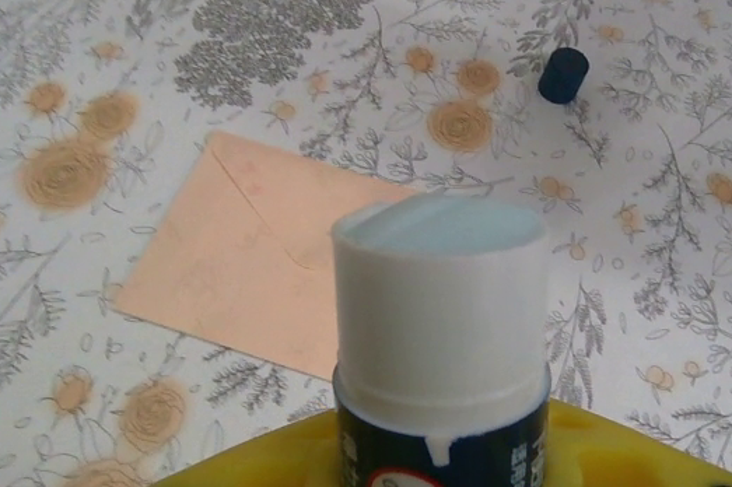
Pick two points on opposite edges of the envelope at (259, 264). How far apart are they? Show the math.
Real size: about 11.0 cm
Opposite edges: (231, 347), (296, 156)
Size in pixels = sqrt((296 - 231)^2 + (347 - 156)^2) = 202 px
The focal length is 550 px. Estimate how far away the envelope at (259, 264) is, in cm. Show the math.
Depth = focal length * real size / size in pixels = 550 * 11.0 / 202 = 30.0 cm
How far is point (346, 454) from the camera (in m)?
0.06
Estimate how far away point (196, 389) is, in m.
0.25
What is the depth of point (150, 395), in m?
0.24
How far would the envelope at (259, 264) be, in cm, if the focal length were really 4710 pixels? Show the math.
Depth = focal length * real size / size in pixels = 4710 * 11.0 / 202 = 256.5 cm
